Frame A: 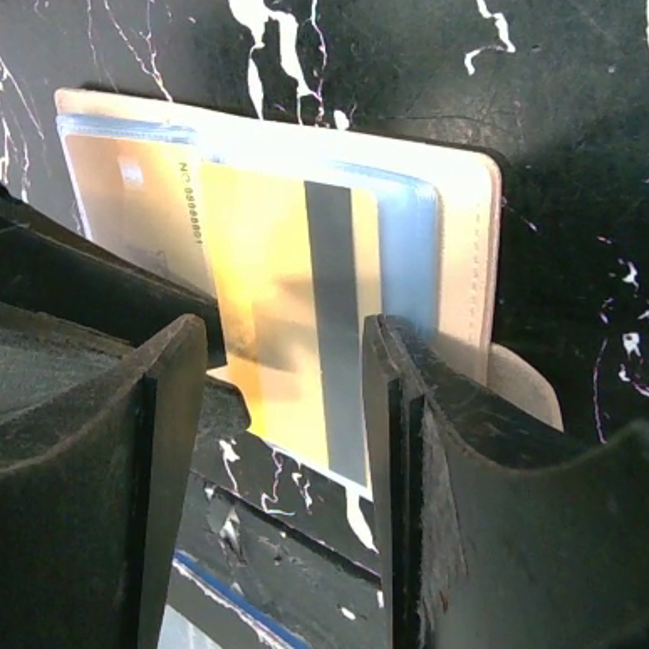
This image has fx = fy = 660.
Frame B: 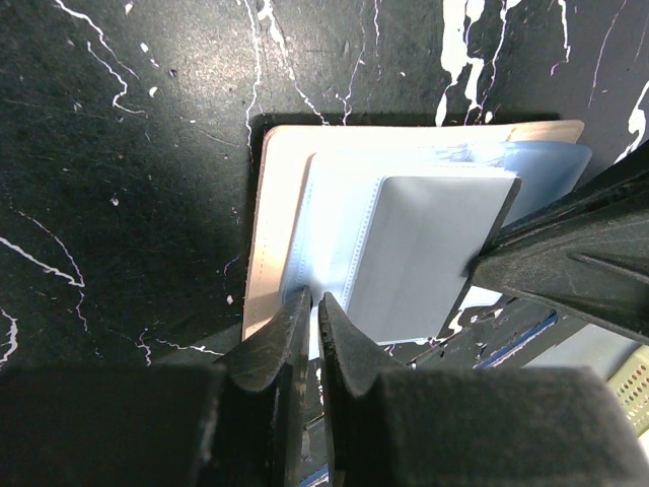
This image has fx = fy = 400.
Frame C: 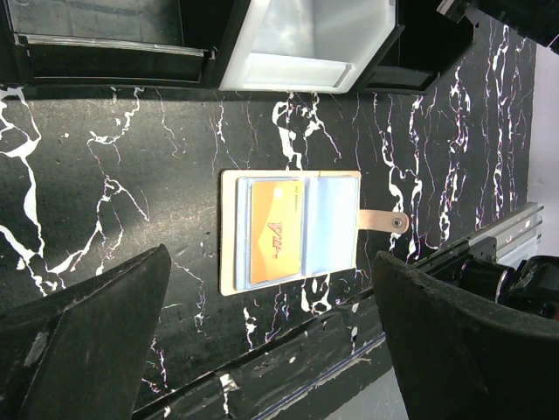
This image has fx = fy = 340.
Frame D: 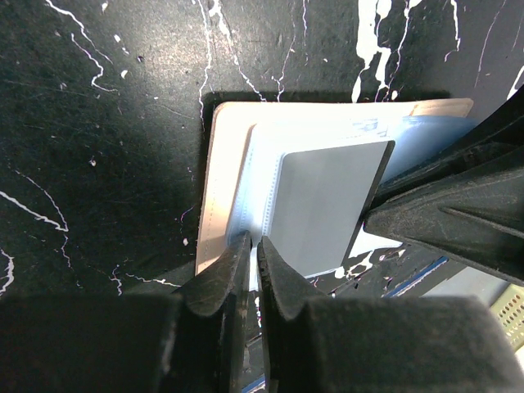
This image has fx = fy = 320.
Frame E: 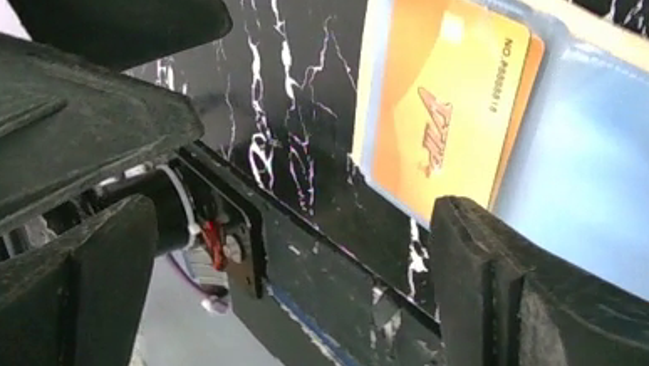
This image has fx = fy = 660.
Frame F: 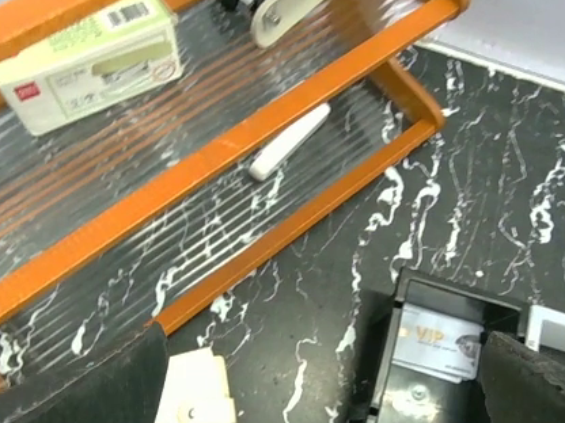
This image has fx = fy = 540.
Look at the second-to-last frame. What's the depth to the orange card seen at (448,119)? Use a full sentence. The picture puts the orange card seen at (448,119) at a depth of 0.221 m.
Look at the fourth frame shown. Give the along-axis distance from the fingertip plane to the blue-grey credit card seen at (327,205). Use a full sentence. Ignoring sideways offset, the blue-grey credit card seen at (327,205) is ahead of the fingertips along the gripper's axis by 0.017 m.
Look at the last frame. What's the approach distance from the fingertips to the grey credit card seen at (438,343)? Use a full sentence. The approach-axis offset between the TCP and the grey credit card seen at (438,343) is 0.195 m.
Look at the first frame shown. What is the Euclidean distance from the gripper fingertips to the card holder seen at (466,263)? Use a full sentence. The card holder seen at (466,263) is located 0.044 m from the end effector's fingertips.
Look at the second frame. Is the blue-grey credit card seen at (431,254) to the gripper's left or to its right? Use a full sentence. Aligning the TCP with the blue-grey credit card seen at (431,254) requires a shift to the right.
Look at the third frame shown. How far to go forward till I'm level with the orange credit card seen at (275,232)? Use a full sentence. The forward offset of the orange credit card seen at (275,232) from the gripper's fingertips along the gripper's axis is 0.096 m.
